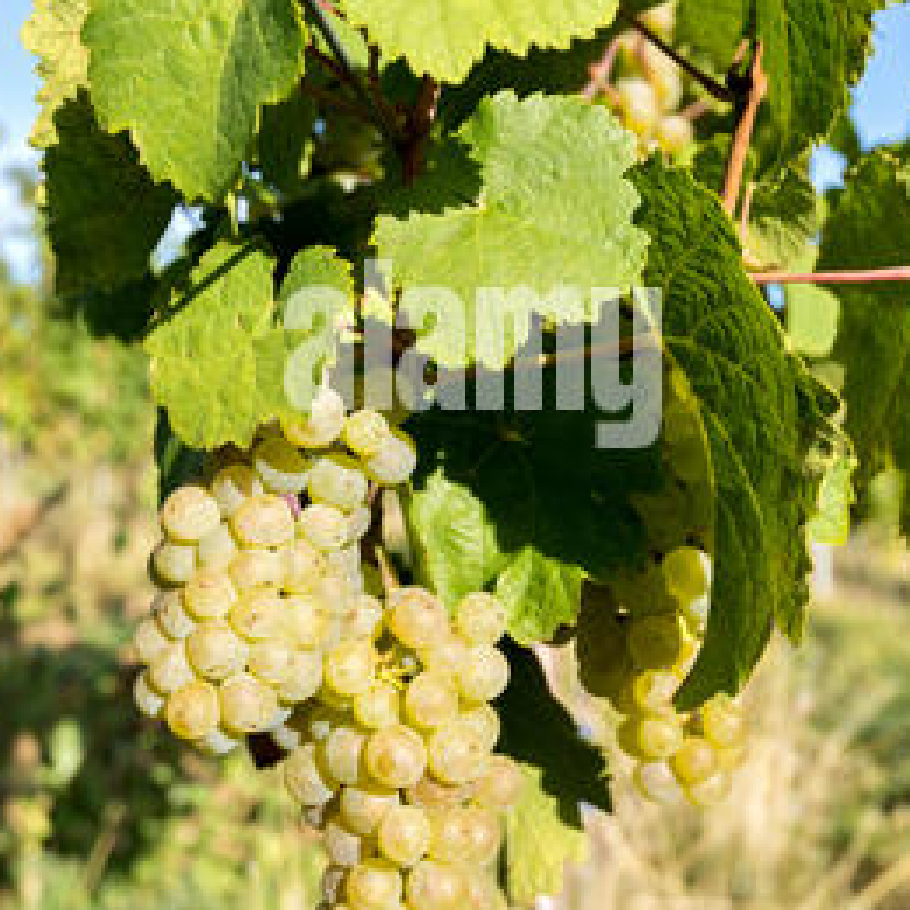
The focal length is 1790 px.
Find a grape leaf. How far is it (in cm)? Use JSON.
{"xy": [736, 425], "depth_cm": 48.4}
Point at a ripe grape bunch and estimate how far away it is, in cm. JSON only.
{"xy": [337, 691], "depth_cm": 51.7}
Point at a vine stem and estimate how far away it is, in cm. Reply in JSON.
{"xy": [838, 274], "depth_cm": 54.0}
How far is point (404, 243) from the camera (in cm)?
47.7
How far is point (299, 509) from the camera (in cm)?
52.9
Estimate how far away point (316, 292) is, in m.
0.480
